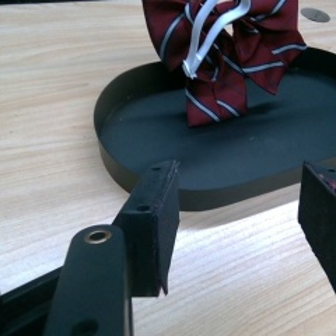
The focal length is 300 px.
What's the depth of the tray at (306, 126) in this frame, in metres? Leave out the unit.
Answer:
0.290
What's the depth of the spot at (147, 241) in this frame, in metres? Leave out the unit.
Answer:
0.076
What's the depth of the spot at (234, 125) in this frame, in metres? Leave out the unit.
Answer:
0.286
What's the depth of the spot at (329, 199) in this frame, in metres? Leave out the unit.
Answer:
0.078
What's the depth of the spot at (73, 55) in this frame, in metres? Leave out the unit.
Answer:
0.346
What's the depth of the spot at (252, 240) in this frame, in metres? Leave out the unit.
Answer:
0.216
